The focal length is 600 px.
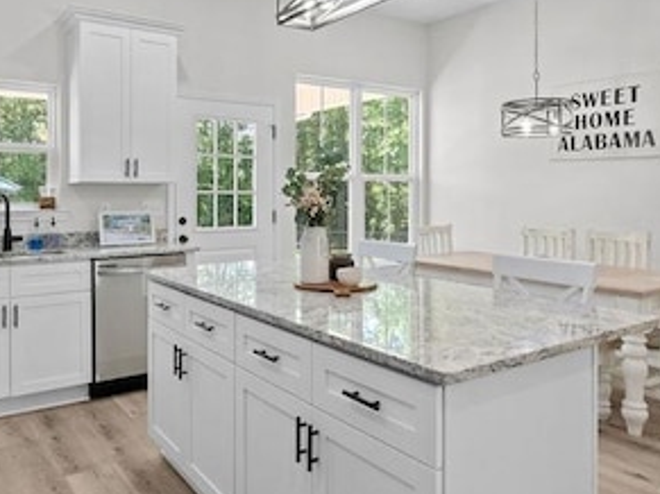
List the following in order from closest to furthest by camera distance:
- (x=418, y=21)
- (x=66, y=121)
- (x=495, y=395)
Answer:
(x=495, y=395) → (x=66, y=121) → (x=418, y=21)

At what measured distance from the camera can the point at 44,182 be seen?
4.09m

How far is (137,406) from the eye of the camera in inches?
146

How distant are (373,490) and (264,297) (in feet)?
2.73

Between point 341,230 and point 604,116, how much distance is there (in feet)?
8.11

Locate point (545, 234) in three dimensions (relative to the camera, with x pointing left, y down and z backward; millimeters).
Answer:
(-1573, -115, -4574)

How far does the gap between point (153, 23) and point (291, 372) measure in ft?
10.1

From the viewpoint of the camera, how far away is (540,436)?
1.62 meters

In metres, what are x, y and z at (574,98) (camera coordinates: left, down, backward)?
(-1.92, -1.20, -4.82)

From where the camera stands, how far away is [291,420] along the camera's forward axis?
74.0 inches

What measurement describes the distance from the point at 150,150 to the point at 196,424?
2.28 meters

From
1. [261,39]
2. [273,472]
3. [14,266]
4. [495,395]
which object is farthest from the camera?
[261,39]

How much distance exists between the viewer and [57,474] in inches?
111

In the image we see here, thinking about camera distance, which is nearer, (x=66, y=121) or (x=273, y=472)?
(x=273, y=472)

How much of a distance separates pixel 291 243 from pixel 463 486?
3946mm

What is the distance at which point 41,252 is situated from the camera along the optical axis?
145 inches

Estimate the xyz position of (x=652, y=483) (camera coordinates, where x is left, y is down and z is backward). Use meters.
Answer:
(-1.41, 1.03, -2.88)

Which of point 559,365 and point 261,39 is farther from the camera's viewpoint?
point 261,39

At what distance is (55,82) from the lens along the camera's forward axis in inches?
158

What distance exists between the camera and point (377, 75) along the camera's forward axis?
5.77 m

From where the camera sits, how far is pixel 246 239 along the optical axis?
502 cm

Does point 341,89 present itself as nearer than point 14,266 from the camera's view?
No

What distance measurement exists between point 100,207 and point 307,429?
3055 mm
